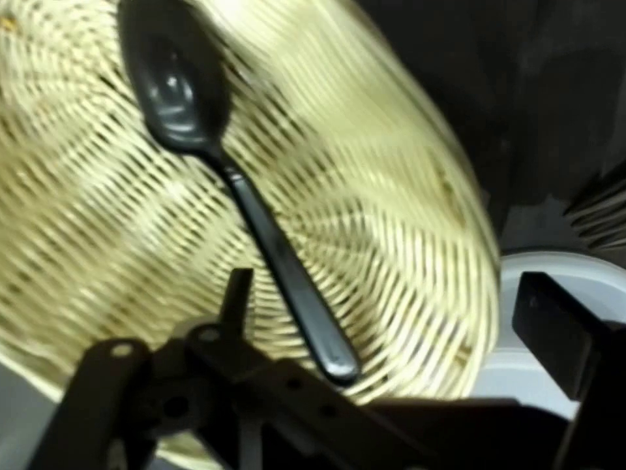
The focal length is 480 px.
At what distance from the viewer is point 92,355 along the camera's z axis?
10.2 centimetres

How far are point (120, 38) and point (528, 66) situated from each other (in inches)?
5.37

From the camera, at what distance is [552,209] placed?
18.5 centimetres

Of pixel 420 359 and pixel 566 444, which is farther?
pixel 420 359

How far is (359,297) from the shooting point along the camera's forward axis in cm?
18.7

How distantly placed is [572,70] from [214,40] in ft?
0.40

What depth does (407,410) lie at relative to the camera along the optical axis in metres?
0.09

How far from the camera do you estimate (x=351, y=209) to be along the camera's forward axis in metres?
0.18

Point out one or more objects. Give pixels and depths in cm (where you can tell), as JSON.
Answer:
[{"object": "pale plastic lid", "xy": [585, 281], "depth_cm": 19.1}, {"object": "pale wicker basket", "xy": [77, 229], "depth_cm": 19.5}, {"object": "black spoon", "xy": [288, 274]}]

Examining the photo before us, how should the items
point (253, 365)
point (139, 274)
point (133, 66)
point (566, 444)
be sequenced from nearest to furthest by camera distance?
point (566, 444)
point (253, 365)
point (133, 66)
point (139, 274)

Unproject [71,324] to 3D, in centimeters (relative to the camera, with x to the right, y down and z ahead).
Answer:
(-9.7, 3.6, 18.9)

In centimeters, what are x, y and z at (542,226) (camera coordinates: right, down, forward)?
(8.9, -0.3, 18.9)

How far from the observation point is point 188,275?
0.21 meters

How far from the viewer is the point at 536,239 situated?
19.1cm

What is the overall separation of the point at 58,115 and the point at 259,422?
0.15 metres

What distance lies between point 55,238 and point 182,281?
5.4 cm

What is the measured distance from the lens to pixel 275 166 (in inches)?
7.22

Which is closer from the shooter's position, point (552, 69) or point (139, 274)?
point (552, 69)
